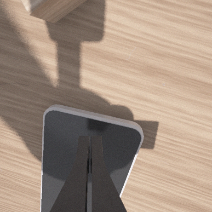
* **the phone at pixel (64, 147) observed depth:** 11 cm
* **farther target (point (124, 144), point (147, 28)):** point (124, 144)
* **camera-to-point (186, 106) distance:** 10 cm
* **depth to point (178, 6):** 8 cm
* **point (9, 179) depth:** 15 cm
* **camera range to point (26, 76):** 10 cm
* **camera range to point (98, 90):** 10 cm
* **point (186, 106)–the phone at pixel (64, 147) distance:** 9 cm
